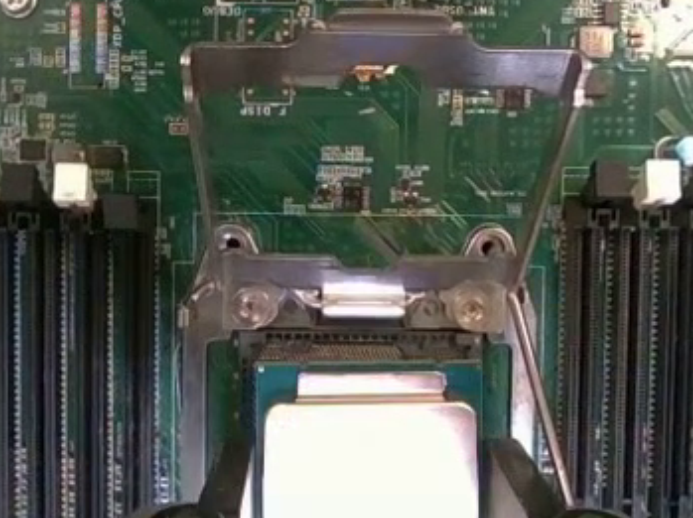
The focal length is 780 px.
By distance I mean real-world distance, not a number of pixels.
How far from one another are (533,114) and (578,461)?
7.6 centimetres

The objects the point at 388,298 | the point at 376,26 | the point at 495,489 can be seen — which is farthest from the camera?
the point at 388,298

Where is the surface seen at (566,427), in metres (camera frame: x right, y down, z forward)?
(0.048, 0.036, 0.174)

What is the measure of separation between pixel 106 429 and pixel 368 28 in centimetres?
10.7

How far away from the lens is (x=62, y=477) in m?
0.171

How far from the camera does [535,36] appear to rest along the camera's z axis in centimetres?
16.8

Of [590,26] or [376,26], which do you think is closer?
[376,26]

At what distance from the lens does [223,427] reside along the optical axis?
17.2 cm

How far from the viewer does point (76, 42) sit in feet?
0.541

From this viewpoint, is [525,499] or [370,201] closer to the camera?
[525,499]

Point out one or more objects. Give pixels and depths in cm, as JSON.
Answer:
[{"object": "cpu", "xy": [370, 513], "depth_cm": 13.9}, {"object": "dark socket", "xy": [340, 334], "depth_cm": 16.7}]

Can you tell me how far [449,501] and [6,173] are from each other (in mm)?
103

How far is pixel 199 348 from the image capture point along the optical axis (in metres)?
0.168

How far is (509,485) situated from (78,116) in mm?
114

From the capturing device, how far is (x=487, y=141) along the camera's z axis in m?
0.170

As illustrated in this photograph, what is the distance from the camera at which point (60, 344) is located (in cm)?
16.6

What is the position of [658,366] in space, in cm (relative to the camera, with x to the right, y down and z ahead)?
(6.7, 2.3, 17.1)

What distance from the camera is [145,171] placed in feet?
0.551
